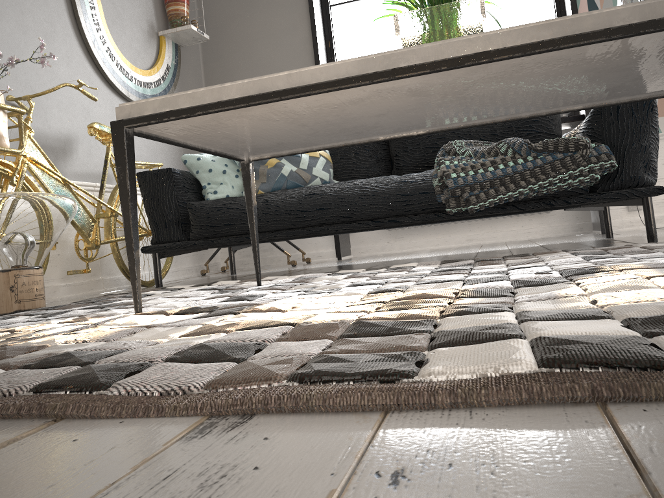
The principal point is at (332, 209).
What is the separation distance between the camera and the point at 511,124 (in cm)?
281

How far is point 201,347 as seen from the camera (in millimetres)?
714

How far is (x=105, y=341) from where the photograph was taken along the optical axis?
914 mm

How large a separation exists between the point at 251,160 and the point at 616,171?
4.59 ft

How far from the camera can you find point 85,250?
110 inches

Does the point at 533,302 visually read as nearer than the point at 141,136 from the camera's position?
Yes

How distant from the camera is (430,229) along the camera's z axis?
4.33 meters

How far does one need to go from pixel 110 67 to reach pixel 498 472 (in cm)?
348

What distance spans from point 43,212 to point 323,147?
3.23 feet

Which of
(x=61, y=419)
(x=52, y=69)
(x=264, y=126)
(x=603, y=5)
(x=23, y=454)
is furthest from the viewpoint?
(x=603, y=5)

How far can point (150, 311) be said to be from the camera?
1318mm

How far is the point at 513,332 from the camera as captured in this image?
0.58 meters

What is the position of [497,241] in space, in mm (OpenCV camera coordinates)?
(1198, 230, 4165)

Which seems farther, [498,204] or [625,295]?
[498,204]

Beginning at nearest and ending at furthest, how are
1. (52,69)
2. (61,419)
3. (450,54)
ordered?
(61,419) → (450,54) → (52,69)

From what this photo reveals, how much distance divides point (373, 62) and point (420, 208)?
127 cm

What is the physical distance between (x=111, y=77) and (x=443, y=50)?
274 centimetres

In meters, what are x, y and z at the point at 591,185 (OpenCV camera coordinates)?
(1.04, -0.10, 2.29)

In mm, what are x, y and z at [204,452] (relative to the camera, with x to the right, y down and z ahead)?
(-90, 172, 407)

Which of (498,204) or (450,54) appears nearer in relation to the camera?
(450,54)

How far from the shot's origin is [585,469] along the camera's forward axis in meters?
0.31

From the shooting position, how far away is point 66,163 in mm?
2964

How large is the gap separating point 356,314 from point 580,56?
73 cm
